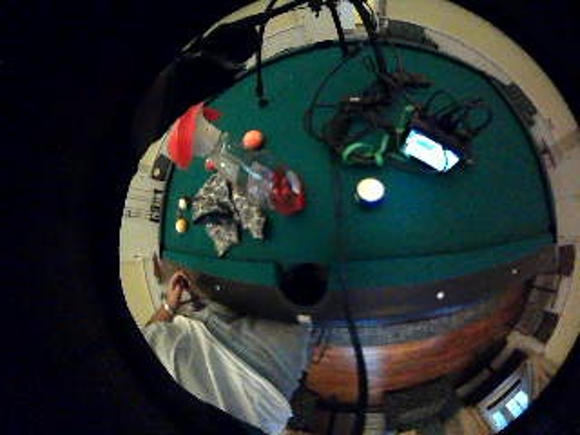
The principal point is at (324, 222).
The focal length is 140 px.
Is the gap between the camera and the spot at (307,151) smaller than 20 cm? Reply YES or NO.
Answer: NO
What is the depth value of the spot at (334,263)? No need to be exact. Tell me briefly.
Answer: Approximately 24 cm.
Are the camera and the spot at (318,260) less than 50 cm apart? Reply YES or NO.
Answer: YES
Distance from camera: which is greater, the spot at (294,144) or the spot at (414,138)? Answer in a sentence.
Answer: It would be the spot at (294,144).
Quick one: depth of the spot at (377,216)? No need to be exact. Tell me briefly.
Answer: 27 cm, roughly.
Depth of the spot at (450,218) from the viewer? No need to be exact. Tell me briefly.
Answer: 23 cm, roughly.
